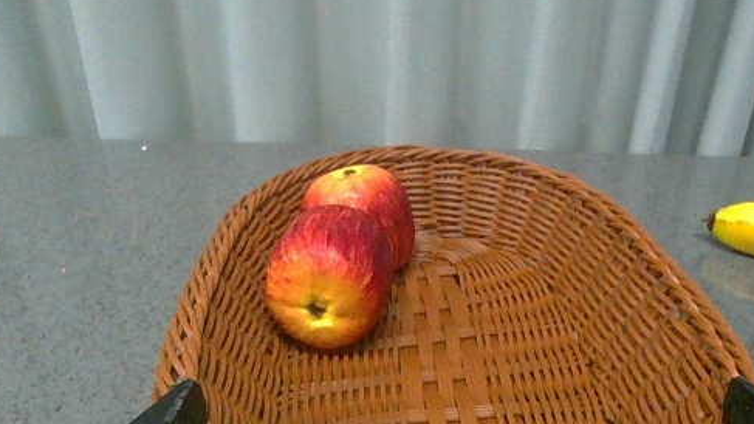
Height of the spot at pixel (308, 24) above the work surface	12 cm.
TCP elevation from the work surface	15 cm.
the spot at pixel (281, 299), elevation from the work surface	5 cm.
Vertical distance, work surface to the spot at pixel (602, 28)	12 cm.
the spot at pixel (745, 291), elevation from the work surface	0 cm.
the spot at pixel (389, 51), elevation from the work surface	10 cm.
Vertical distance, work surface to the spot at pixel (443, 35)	11 cm.
